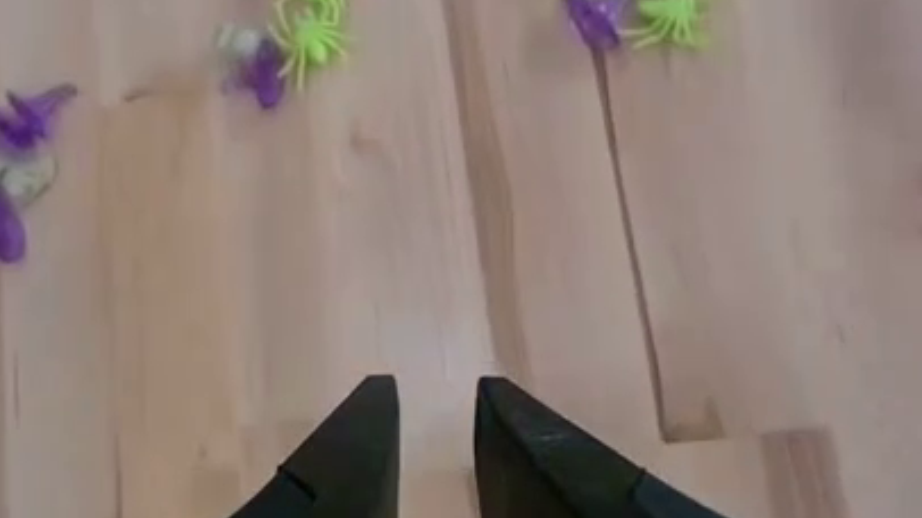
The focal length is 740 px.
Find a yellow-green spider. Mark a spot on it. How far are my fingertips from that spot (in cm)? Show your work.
Where the fingertips would meet: at (454, 421), depth ≈ 10.9 cm
Yellow-green spider: at (307, 35), depth ≈ 25.1 cm
Ahead = object depth - fingertip depth = 25.1 - 10.9 = 14.2 cm
Right of the fingertips ≈ -3.6 cm
Down from the fingertips ≈ -10.7 cm
Total distance = √(ahead² + right² + down²) = √(14.2² + (-3.6)² + (-10.7)²) = 18.1 cm
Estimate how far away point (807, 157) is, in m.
0.207
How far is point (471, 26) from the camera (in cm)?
23.8
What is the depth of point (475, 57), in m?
0.236
